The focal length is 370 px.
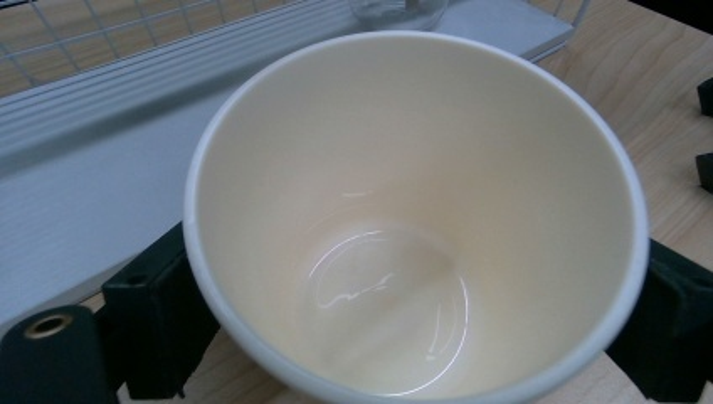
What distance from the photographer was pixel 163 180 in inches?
7.20

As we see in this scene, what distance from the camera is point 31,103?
0.215m

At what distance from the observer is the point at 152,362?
6.6 cm

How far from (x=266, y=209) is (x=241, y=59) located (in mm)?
182

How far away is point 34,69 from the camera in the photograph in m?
0.260

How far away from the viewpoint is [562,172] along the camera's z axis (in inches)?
3.38

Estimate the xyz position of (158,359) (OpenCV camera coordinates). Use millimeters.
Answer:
(-36, 28, 65)

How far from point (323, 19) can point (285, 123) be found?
0.215 meters

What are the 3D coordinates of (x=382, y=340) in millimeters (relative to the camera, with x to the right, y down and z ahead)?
(8, 46, 120)

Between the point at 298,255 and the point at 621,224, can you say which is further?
the point at 298,255

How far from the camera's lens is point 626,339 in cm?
7.1

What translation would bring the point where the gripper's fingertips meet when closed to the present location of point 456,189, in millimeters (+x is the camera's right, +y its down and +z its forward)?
(24, -12, 9)

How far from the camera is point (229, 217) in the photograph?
80 mm

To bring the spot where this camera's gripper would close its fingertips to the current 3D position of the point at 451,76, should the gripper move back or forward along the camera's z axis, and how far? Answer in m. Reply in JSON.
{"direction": "back", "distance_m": 0.017}

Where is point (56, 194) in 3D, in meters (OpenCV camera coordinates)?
(-0.147, -0.004, 0.177)

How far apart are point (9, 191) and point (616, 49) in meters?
0.410

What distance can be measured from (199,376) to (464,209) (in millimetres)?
122

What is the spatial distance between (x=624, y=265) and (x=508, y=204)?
0.040m

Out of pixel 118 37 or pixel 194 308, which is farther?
pixel 118 37

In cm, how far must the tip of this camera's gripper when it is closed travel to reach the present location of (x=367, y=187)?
2.3

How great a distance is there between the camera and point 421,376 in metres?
0.112

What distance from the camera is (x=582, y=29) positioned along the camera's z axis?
306mm

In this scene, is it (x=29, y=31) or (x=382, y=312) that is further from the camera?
(x=29, y=31)

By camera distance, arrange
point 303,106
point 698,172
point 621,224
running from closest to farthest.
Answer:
1. point 621,224
2. point 303,106
3. point 698,172

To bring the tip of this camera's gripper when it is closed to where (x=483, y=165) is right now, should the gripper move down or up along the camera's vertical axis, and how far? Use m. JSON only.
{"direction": "up", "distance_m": 0.018}

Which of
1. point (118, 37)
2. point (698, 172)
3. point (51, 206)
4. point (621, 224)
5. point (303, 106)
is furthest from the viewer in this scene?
point (118, 37)
